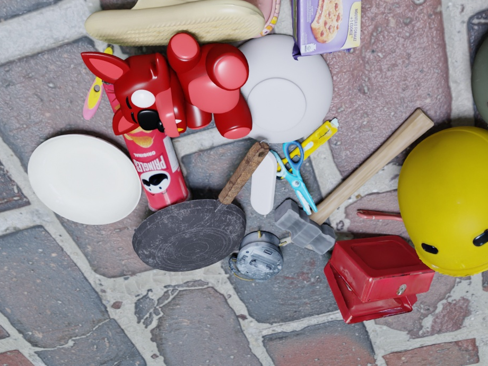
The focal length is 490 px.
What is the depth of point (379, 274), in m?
0.825
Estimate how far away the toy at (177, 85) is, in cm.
65.1
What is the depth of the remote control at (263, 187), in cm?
84.3
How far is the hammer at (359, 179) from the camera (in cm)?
84.6
